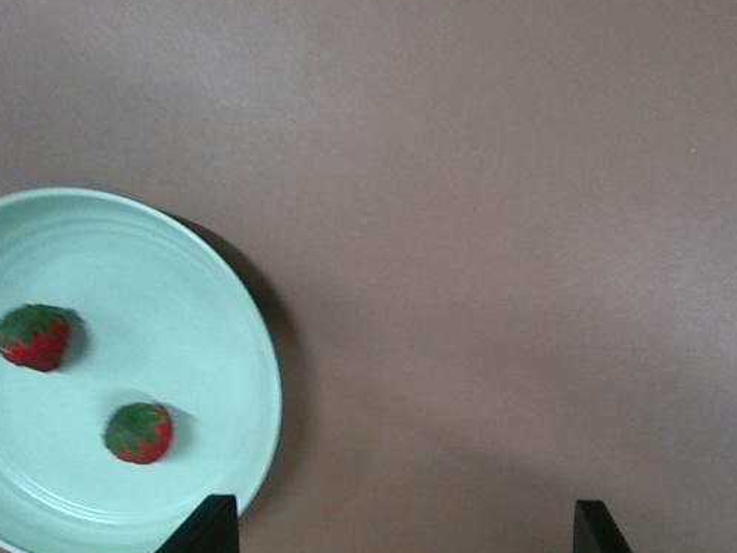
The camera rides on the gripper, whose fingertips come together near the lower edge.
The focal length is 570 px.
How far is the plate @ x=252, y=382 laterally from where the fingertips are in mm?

left 90

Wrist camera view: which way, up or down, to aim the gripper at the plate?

up

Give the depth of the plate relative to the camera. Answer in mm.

302

